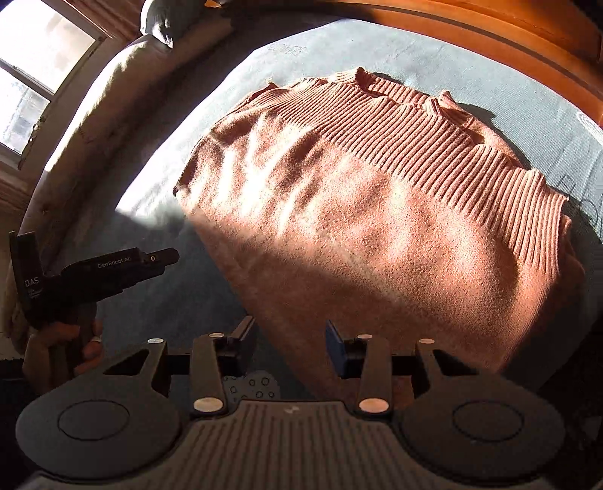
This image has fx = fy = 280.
the surface at column 276, row 59 distance from lens: 42.1cm
the surface at column 434, row 375 depth from viewpoint: 6.5cm
distance between the surface at column 315, row 126 and the surface at column 102, row 222: 60.7cm
depth to the surface at column 432, row 325: 17.5cm
distance from camera to the surface at column 315, row 126: 29.2cm
farthest of the surface at column 102, row 222 and the surface at column 296, row 323: The surface at column 102, row 222
the surface at column 61, row 160 camera range: 66.6cm
